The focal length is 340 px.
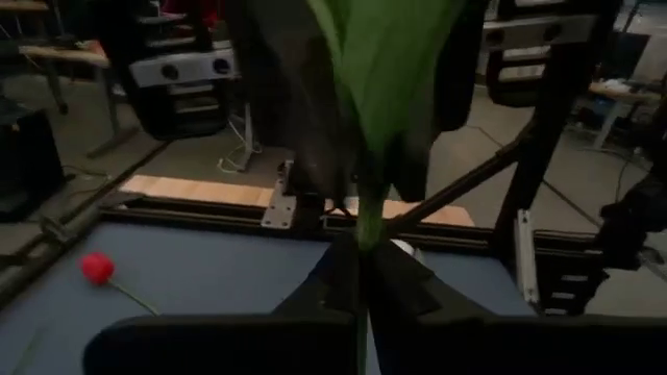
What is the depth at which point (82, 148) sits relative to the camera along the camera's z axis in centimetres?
282.1

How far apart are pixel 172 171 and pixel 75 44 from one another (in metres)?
1.267

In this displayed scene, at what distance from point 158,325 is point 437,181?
3.101m

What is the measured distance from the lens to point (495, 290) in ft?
1.814

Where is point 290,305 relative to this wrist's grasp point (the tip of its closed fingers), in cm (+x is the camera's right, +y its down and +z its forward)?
(-1.8, 0.2, -4.9)

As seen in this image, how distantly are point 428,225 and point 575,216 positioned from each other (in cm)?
275.7

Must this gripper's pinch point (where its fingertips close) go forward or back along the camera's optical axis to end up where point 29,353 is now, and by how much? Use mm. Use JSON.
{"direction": "forward", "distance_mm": 263}

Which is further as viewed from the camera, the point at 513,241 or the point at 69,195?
the point at 69,195

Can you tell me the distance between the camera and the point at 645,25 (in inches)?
165.69

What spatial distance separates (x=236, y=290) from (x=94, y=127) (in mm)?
3594

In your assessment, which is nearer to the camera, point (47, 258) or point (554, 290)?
point (47, 258)

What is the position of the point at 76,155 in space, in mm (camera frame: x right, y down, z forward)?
(-2099, -282, 2704)

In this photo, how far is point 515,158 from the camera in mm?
551

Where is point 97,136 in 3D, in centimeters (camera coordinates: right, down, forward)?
(-217.3, -48.8, 304.6)

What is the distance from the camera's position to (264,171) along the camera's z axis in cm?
278.7

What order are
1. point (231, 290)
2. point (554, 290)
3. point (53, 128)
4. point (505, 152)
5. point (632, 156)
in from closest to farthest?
point (231, 290)
point (505, 152)
point (554, 290)
point (53, 128)
point (632, 156)

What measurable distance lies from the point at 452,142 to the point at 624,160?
2.148m

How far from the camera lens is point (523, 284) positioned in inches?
21.80

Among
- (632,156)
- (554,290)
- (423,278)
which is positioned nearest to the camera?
(423,278)

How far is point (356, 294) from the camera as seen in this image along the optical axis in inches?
2.64

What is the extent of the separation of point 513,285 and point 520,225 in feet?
0.341

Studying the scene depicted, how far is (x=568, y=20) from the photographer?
0.118 meters

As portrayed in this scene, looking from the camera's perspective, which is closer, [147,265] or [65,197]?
[147,265]

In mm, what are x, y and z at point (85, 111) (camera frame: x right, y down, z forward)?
(-2686, -845, 3589)

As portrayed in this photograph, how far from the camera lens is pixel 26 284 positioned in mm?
452

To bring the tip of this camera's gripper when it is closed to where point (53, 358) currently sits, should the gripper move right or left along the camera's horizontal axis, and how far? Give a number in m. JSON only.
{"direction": "left", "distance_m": 0.322}

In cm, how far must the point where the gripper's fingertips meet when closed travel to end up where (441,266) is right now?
52.7
